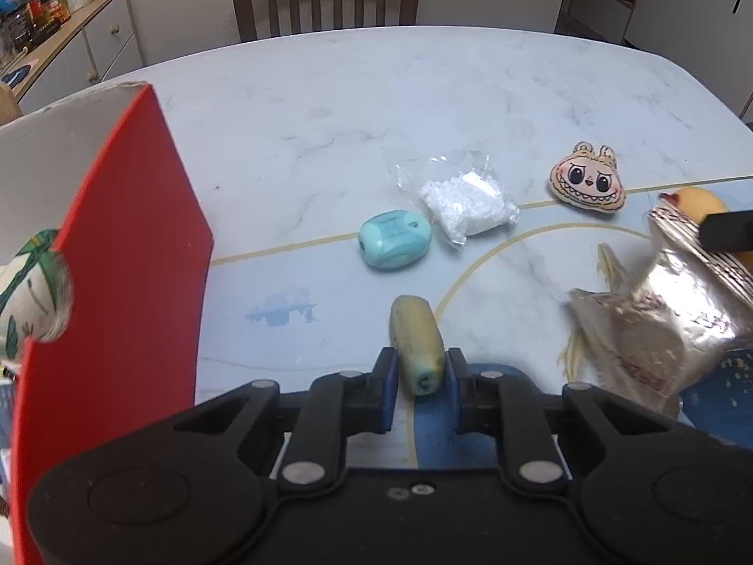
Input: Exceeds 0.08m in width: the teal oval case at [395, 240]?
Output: no
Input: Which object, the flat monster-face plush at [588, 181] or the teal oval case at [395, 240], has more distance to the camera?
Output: flat monster-face plush
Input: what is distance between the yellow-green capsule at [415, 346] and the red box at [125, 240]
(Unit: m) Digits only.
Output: 0.119
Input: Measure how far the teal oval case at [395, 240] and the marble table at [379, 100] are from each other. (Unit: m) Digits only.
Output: 0.165
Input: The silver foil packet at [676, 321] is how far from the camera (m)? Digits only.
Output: 0.146
